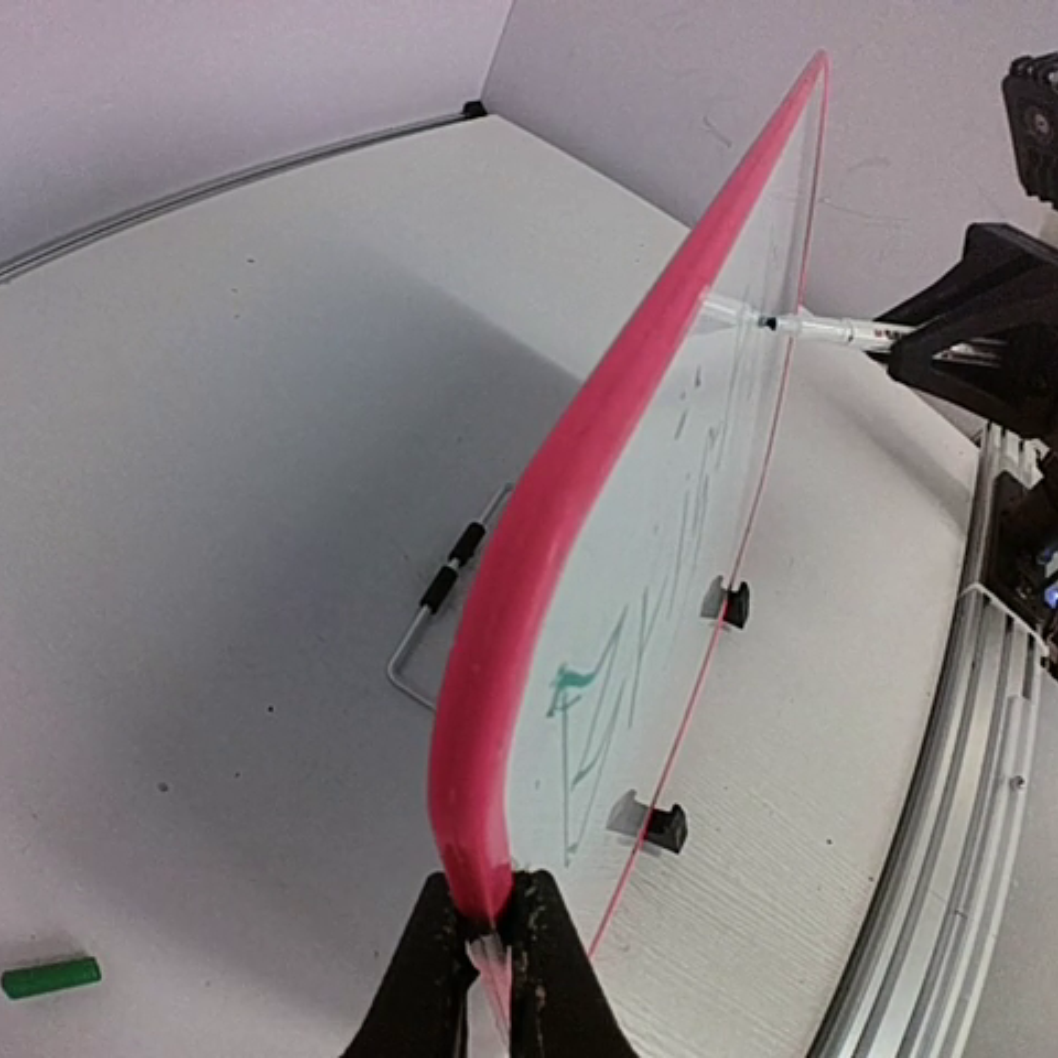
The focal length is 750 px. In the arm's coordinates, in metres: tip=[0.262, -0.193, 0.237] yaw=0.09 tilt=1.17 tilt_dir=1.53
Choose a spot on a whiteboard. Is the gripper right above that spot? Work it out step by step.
Whiteboard: at (523, 717)
Spot straight below the gripper: (499, 895)
Gap right in the image ≈ -0.010 m (measured parallel to the ground, though from here the point appears right of the landing spot)
Gap up in the image ≈ 0.008 m
Image right, in the arm's axes = (cos(yaw), sin(yaw)) = (cos(0.09), sin(0.09)) = (0.996, 0.090)
Image up, in the arm's axes = (-sin(yaw), cos(yaw)) = (-0.090, 0.996)
Move = gap right × image right + gap up × image up = -0.010 × (0.996, 0.090) + 0.008 × (-0.090, 0.996) = (-0.011, 0.007) m
New position = tip + move = (0.262, -0.193) + (-0.011, 0.007) = (0.251, -0.186) m
Distance to move = √((-0.011)² + 0.007²) = 0.013 m
Lined up (within 0.02 m)? 0.013 < 0.02, so yes
